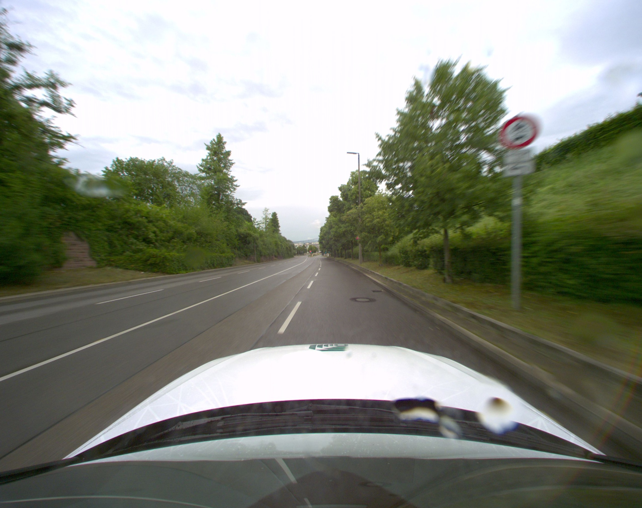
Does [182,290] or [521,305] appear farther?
[182,290]

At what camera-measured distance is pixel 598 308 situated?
3.88 metres

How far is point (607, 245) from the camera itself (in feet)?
12.2

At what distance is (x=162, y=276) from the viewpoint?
1553 cm

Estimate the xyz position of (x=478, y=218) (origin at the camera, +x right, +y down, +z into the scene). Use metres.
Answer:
(3.84, -0.83, 6.03)

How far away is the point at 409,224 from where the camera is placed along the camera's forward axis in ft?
25.9

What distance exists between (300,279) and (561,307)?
1180 centimetres

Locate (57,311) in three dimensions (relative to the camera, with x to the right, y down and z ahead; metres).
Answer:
(-7.28, 1.57, 6.52)

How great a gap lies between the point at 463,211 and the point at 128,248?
19401mm

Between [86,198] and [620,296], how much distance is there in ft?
69.4

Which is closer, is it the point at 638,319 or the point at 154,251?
the point at 638,319

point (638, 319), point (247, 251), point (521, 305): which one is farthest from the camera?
point (247, 251)

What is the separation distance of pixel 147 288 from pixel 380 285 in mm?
10647

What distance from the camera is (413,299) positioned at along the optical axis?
277 inches

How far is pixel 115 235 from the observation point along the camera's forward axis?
15776 mm

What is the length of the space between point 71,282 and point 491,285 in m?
16.7

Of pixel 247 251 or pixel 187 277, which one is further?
pixel 247 251

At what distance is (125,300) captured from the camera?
8.14 metres

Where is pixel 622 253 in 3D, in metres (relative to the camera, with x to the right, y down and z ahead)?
(4.38, 0.01, 3.55)

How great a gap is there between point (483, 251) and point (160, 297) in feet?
35.5

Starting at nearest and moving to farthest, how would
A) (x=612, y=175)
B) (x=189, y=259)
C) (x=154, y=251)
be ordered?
(x=612, y=175)
(x=154, y=251)
(x=189, y=259)

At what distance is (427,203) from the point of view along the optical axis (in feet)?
20.2

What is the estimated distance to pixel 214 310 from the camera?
21.5 ft
